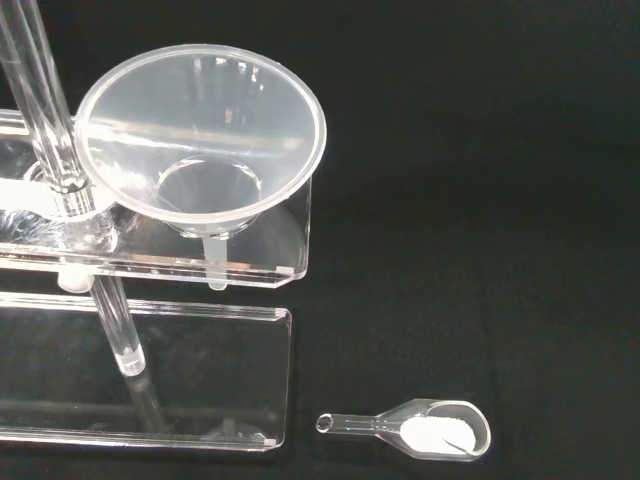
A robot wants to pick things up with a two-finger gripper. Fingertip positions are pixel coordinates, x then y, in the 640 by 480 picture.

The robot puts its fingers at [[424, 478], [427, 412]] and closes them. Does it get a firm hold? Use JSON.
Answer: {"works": false, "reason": "finger_hits_object"}

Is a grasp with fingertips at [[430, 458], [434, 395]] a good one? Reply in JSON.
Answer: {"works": true}

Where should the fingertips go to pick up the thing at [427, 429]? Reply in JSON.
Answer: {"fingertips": [[434, 475], [439, 382]]}

